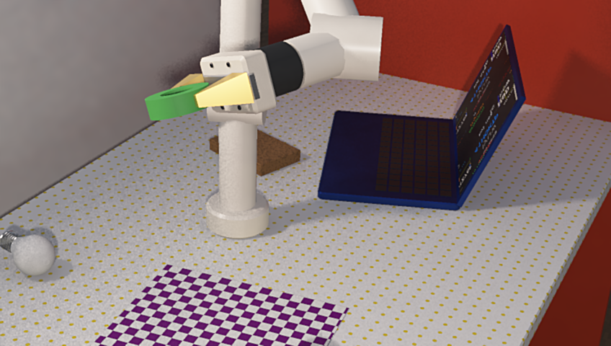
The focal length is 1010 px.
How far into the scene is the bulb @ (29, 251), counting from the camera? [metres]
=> Somewhere near 1.24 meters.
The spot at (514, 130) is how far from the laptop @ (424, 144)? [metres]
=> It's about 0.19 meters.
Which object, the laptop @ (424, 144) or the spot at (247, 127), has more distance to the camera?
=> Looks like the laptop @ (424, 144).
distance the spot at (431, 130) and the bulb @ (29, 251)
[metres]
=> Around 0.72 meters, point to point.
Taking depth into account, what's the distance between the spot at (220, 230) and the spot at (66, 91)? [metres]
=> Roughly 0.41 meters in a straight line.
